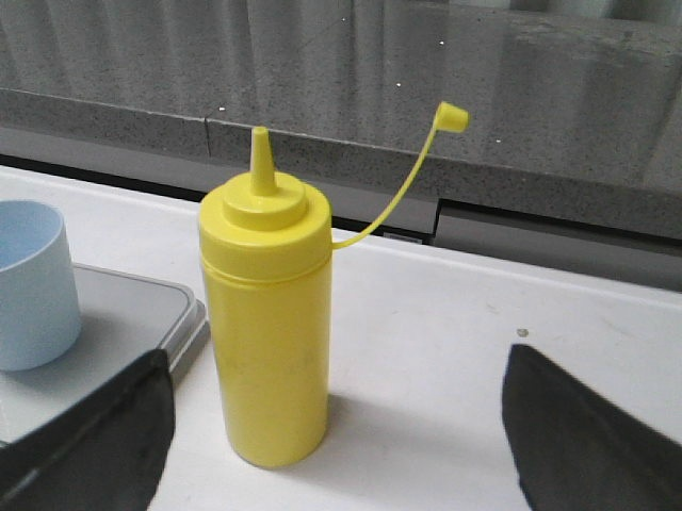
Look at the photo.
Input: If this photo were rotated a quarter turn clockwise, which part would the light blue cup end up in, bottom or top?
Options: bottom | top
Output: top
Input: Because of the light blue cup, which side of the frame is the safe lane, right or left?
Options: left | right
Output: right
